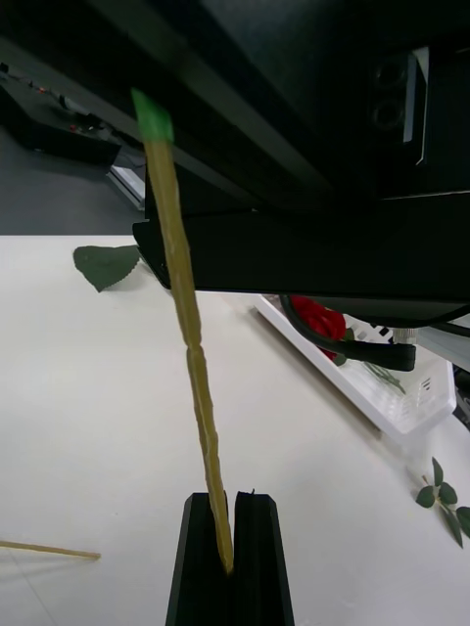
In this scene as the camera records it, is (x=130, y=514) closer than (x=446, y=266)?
No

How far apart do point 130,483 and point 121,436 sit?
4.4cm

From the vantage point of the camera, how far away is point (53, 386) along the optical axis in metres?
0.34

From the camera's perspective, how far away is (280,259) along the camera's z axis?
0.274ft

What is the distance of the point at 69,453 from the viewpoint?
30.7cm

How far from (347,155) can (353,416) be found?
0.62 metres

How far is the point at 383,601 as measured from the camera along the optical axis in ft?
1.24

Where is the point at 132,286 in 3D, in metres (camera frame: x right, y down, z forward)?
(-0.139, -0.038, 0.531)

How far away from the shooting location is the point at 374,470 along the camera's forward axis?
538 mm

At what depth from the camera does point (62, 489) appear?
0.928 ft

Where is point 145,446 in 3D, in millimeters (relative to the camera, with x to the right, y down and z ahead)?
(-81, 123, 352)

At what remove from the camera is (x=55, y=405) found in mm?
330

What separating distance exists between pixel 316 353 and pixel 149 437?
34.1cm

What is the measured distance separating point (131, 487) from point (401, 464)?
45.7cm

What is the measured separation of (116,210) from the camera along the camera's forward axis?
7.837 feet

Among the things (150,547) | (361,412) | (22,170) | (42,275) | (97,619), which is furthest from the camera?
(22,170)

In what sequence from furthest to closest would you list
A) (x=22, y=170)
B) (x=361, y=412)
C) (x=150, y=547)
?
(x=22, y=170), (x=361, y=412), (x=150, y=547)

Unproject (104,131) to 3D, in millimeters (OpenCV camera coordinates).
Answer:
(-939, -1329, 2781)

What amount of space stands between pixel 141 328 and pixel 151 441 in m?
0.16

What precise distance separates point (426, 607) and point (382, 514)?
97 millimetres

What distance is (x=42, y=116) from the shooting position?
2.33m

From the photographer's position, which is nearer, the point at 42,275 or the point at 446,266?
the point at 446,266

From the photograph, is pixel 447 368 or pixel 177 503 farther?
pixel 447 368
